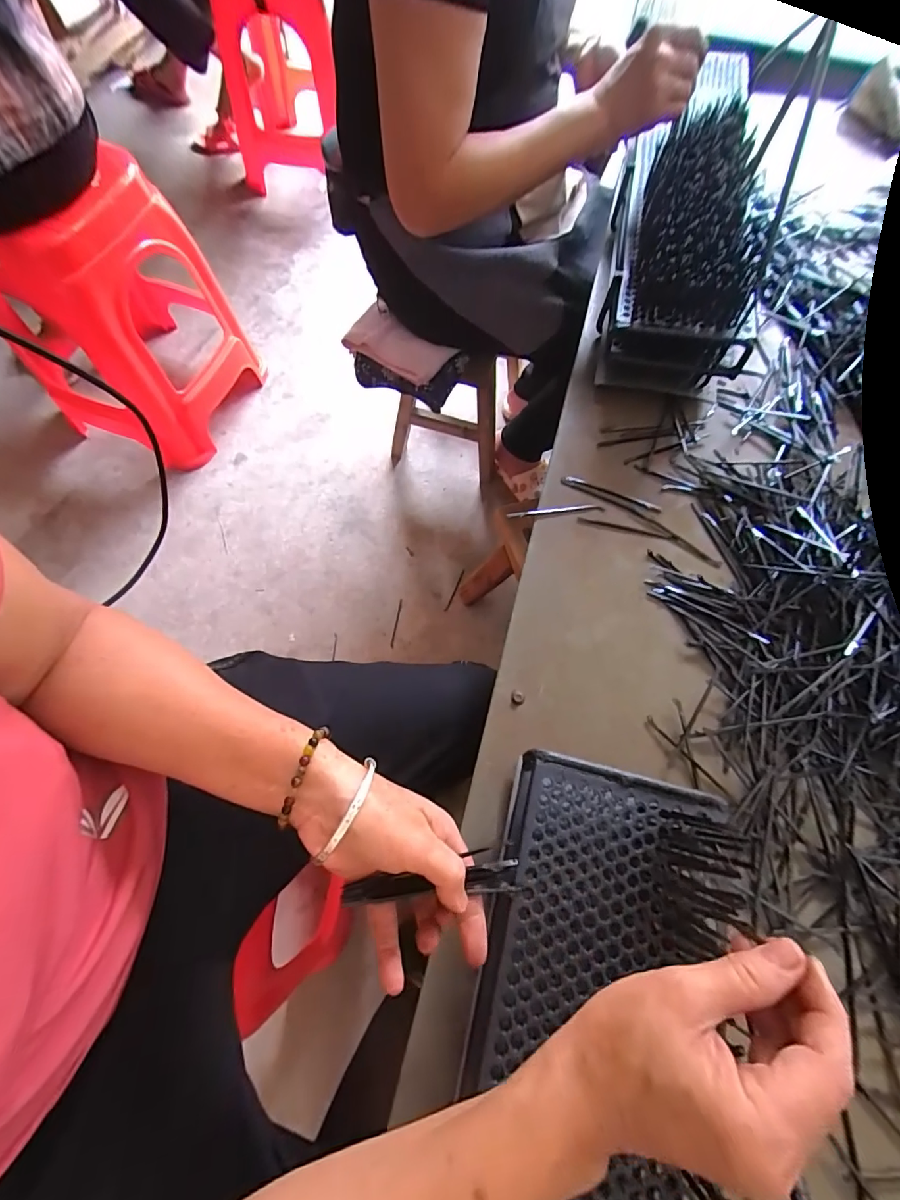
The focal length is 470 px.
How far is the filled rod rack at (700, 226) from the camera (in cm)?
56.2
